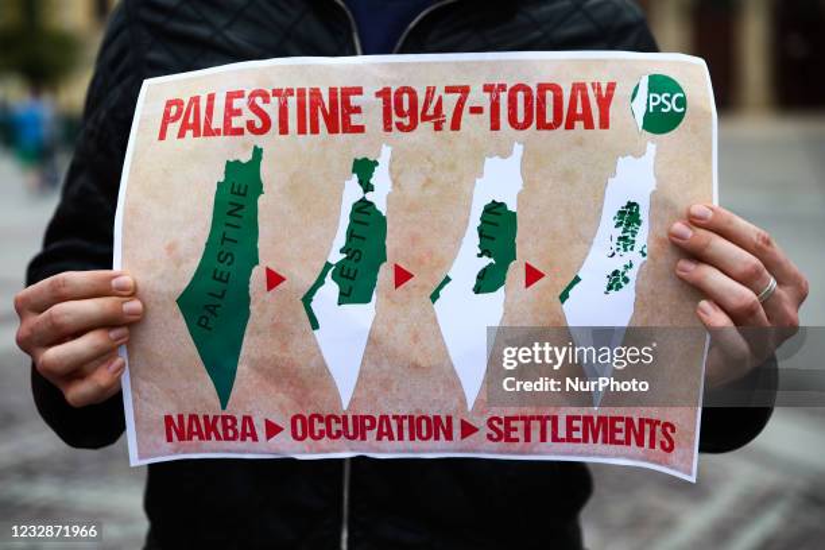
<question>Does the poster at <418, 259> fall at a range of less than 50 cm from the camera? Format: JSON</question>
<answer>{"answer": false}</answer>
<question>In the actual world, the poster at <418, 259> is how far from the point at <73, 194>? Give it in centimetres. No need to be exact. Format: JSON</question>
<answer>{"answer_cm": 27}</answer>
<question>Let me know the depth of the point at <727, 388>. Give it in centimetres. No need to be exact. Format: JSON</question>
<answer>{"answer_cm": 115}</answer>
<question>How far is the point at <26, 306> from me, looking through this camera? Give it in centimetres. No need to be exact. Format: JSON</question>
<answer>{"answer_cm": 112}</answer>
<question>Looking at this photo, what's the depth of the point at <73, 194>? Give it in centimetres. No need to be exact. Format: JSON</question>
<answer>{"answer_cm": 121}</answer>
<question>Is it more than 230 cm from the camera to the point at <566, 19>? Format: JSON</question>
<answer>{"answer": false}</answer>
